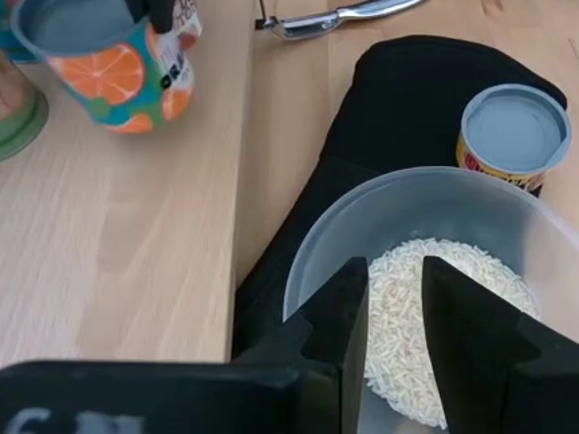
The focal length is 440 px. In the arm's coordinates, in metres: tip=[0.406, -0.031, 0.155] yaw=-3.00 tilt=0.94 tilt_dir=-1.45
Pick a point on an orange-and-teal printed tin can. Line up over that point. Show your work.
Orange-and-teal printed tin can: pixel (123, 70)
Going straight down, the gripper lands at: (365, 389)
Offset right in the picture ≈ -0.116 m
Offset up in the picture ≈ 0.116 m
Picture right, in the arm's axes = (cos(yaw), sin(yaw)) = (cos(-3.00), sin(-3.00)) = (-0.990, -0.141)
Picture up, in the arm's axes = (-sin(yaw), cos(yaw)) = (0.141, -0.990)
Move = offset right * picture right + offset up * picture up = -0.116 * (-0.990, -0.141) + 0.116 * (0.141, -0.990) = (0.131, -0.098) m
Target = tip + move = (0.406, -0.031) + (0.131, -0.098) = (0.537, -0.129) m
Distance to move = sqrt(0.131^2 + (-0.098)^2) = 0.164 m
Lined up before moving (within 0.02 m)? 0.164 >= 0.02, so no
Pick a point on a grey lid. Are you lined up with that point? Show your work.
Grey lid: pixel (516, 127)
Going straight down, the gripper lands at: (365, 389)
Offset right in the picture ≈ 0.095 m
Offset up in the picture ≈ 0.141 m
Picture right, in the arm's axes = (cos(yaw), sin(yaw)) = (cos(-3.00), sin(-3.00)) = (-0.990, -0.141)
Picture up, in the arm's axes = (-sin(yaw), cos(yaw)) = (0.141, -0.990)
Move = offset right * picture right + offset up * picture up = 0.095 * (-0.990, -0.141) + 0.141 * (0.141, -0.990) = (-0.074, -0.153) m
Target = tip + move = (0.406, -0.031) + (-0.074, -0.153) = (0.332, -0.184) m
Distance to move = sqrt((-0.074)^2 + (-0.153)^2) = 0.170 m
Lined up (within 0.02 m)? 0.170 >= 0.02, so no
